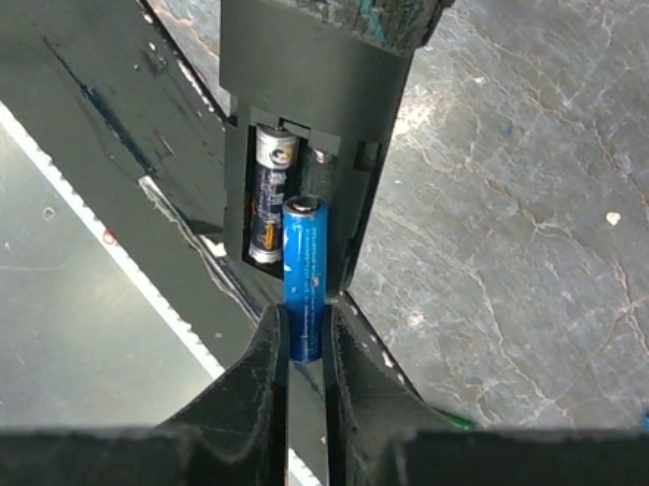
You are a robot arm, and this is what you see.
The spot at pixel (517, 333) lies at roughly 34.0 cm from the camera.
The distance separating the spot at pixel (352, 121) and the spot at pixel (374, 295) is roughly 24.4 cm.
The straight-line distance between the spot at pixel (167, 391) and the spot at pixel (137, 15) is 27.1 cm.
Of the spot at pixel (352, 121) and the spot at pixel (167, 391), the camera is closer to the spot at pixel (352, 121).
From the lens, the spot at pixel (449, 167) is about 29.9 cm away.
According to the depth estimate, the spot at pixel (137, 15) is 29.5 cm from the camera.
